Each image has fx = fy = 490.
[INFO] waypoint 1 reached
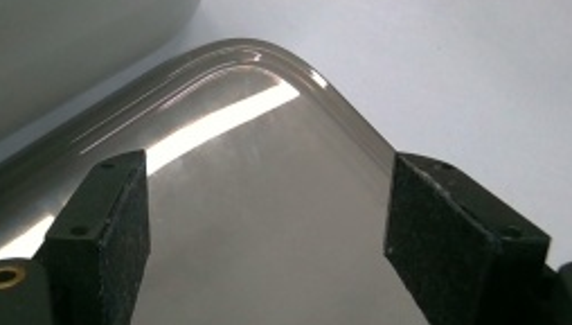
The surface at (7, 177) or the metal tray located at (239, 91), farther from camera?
metal tray located at (239, 91)

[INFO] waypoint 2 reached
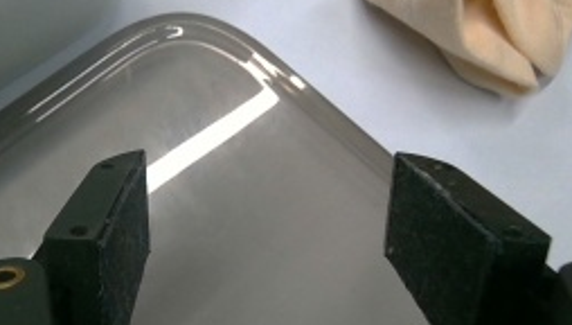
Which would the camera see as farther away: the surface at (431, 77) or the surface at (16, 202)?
surface at (431, 77)

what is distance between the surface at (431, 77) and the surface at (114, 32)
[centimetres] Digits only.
11.7

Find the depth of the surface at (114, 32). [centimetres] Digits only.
16.2

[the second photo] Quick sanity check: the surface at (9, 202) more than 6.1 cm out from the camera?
Yes

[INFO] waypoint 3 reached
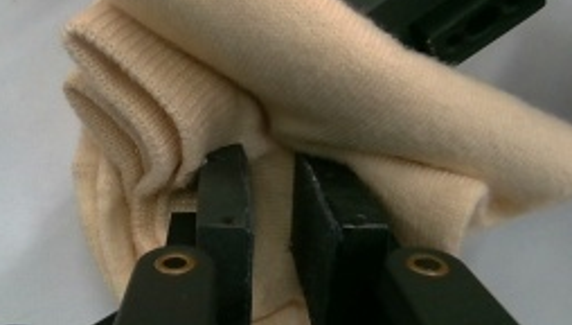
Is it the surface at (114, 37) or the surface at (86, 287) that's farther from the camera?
surface at (86, 287)

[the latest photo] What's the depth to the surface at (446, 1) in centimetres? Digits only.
7.9

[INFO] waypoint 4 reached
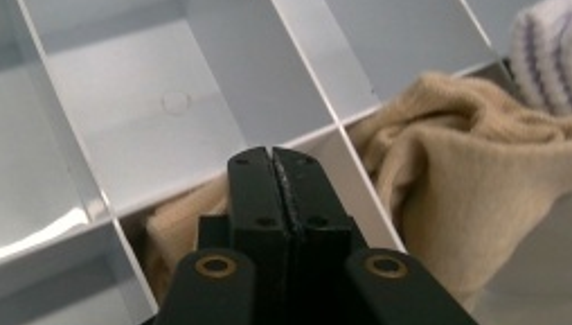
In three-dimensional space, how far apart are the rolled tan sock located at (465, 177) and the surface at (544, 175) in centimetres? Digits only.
1.8

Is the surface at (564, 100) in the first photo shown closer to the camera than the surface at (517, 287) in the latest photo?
No

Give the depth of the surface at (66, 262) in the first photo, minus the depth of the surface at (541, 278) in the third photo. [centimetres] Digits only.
-7.4

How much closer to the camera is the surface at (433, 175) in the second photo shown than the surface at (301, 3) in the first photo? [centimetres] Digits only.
12.5

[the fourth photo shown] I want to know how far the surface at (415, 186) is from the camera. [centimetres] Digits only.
13.3

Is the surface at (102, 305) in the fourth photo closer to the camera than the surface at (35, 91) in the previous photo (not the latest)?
No

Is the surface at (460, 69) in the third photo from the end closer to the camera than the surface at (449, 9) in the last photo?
No

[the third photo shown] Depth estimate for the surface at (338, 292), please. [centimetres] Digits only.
6.8

